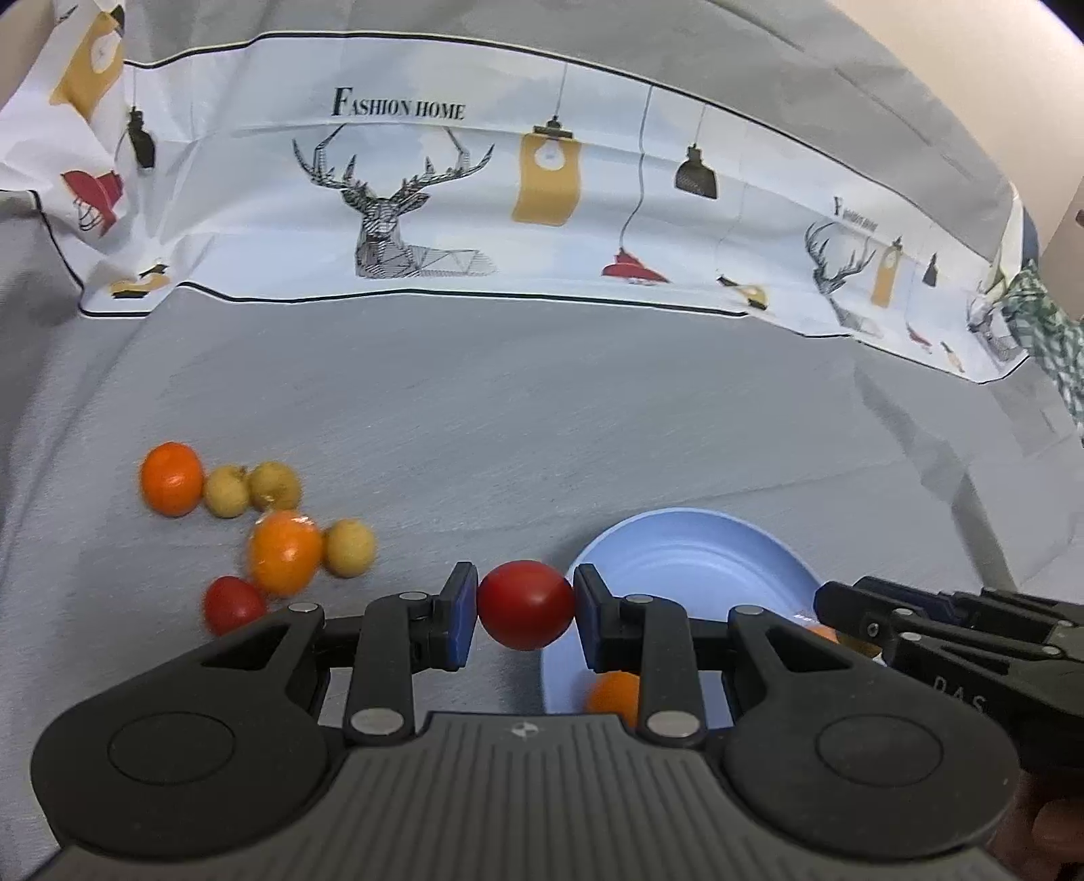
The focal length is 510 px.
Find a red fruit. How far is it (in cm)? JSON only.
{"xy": [525, 600], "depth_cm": 13.9}
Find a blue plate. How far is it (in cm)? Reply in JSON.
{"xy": [709, 561], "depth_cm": 28.7}
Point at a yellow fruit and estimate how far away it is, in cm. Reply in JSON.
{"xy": [347, 543], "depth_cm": 22.7}
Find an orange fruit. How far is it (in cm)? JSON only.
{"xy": [171, 475], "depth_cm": 21.0}
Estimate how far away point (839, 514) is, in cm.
35.6
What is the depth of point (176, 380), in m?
0.27
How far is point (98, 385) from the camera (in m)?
0.24
